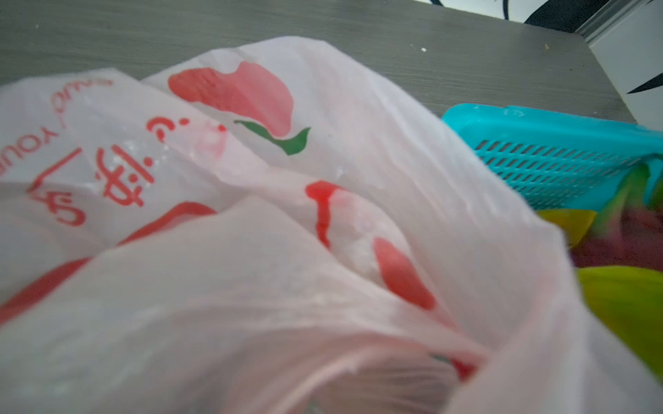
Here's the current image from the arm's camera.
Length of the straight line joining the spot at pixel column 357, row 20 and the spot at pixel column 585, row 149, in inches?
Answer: about 11.6 inches
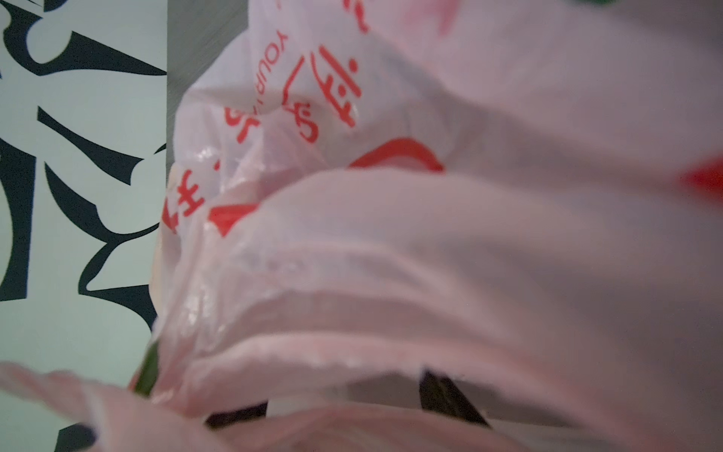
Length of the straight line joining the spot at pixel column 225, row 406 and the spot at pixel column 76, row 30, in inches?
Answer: about 20.6 inches
